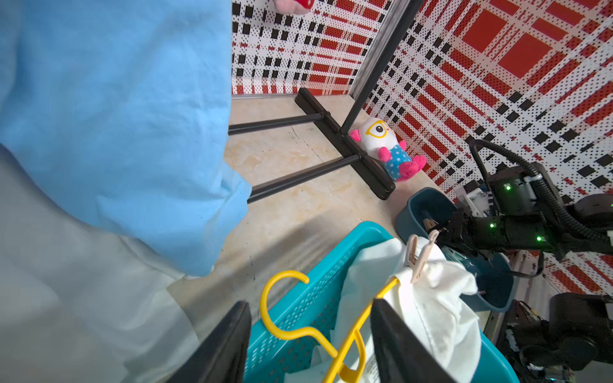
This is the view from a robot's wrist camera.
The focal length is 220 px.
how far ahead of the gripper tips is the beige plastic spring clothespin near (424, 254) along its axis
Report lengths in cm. roughly 13.3 centimetres
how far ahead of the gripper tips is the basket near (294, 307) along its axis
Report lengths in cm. roughly 8.7 centimetres
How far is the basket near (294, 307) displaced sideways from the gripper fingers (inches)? left: 0.6 inches
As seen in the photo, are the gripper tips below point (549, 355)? no
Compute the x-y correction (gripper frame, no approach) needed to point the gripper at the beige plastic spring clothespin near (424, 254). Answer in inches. right: 5.4 inches; down: 3.6 inches
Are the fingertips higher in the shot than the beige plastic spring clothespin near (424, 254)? no
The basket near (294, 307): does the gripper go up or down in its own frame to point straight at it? down
